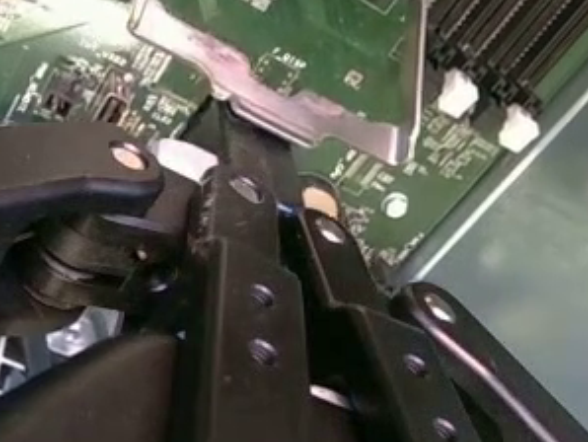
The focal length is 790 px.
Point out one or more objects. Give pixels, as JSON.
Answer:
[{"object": "cpu cover", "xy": [289, 107]}]

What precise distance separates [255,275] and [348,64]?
0.120 metres

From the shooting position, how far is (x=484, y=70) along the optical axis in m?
0.200

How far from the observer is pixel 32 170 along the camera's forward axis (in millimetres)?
96

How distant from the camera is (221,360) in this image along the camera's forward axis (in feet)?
0.256

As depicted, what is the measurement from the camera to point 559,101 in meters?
0.219

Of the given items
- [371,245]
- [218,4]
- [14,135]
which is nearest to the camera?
[14,135]

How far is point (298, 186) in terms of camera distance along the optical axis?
0.147 metres

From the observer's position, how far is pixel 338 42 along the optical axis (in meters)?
0.202

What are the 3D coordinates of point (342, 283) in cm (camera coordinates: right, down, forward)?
(0.7, 0.9, 11.5)

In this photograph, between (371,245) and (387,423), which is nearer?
(387,423)

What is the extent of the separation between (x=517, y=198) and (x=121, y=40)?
0.374 ft

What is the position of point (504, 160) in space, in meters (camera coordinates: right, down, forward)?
(0.058, -0.017, 0.229)

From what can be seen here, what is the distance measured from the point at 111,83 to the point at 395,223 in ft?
0.310

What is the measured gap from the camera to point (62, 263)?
106mm

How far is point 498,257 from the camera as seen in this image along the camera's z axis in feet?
0.733

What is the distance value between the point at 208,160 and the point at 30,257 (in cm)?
4.2

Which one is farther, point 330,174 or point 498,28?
point 330,174
